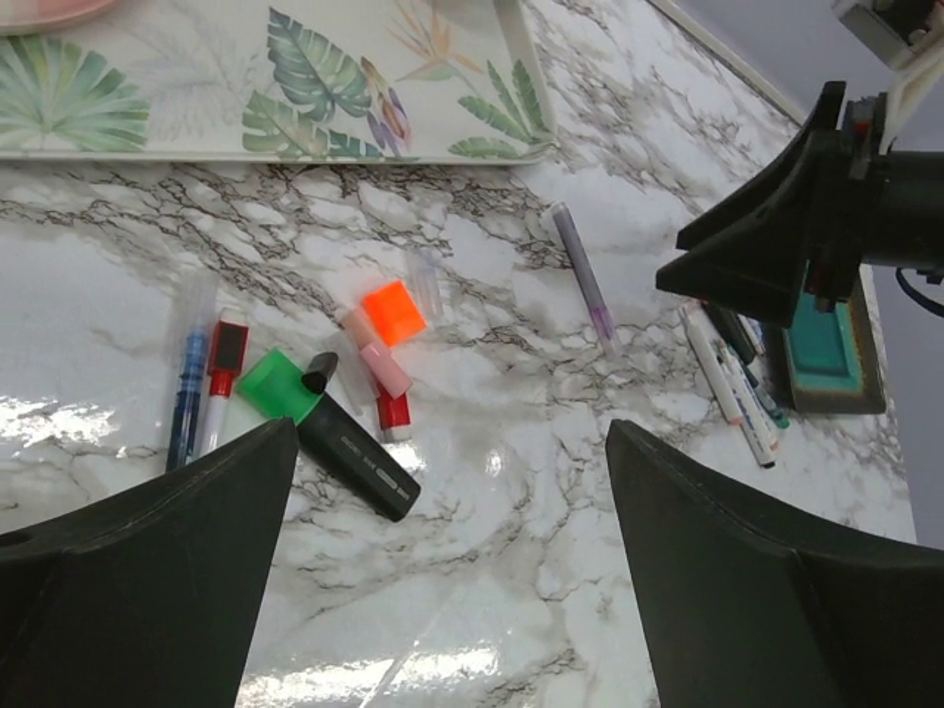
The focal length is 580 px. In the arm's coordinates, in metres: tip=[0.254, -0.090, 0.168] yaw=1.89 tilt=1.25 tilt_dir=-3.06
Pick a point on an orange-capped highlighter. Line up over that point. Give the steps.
Orange-capped highlighter: pixel (394, 316)
Where the gripper would land: (272, 480)
Offset right in the picture ≈ 0.051 m
Offset up in the picture ≈ 0.088 m
Picture right, in the arm's axes = (cos(yaw), sin(yaw)) = (cos(1.89), sin(1.89)) = (-0.314, 0.949)
Picture up, in the arm's axes = (-sin(yaw), cos(yaw)) = (-0.949, -0.314)
Move = offset right · picture right + offset up · picture up = 0.051 · (-0.314, 0.949) + 0.088 · (-0.949, -0.314) = (-0.100, 0.021) m
Goal = tip + move = (0.254, -0.090) + (-0.100, 0.021) = (0.154, -0.069) m
Length of the move = √((-0.100)² + 0.021²) = 0.102 m
Already lined up (within 0.02 m)? 0.102 ≥ 0.02, so no
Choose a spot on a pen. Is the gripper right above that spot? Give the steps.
Pen: pixel (562, 217)
Where the gripper would land: (272, 480)
Offset right in the picture ≈ 0.184 m
Offset up in the picture ≈ 0.195 m
Picture right, in the arm's axes = (cos(yaw), sin(yaw)) = (cos(1.89), sin(1.89)) = (-0.314, 0.949)
Picture up, in the arm's axes = (-sin(yaw), cos(yaw)) = (-0.949, -0.314)
Move = offset right · picture right + offset up · picture up = 0.184 · (-0.314, 0.949) + 0.195 · (-0.949, -0.314) = (-0.243, 0.113) m
Goal = tip + move = (0.254, -0.090) + (-0.243, 0.113) = (0.011, 0.023) m
Length of the move = √((-0.243)² + 0.113²) = 0.268 m
Lined up (within 0.02 m)? 0.268 ≥ 0.02, so no
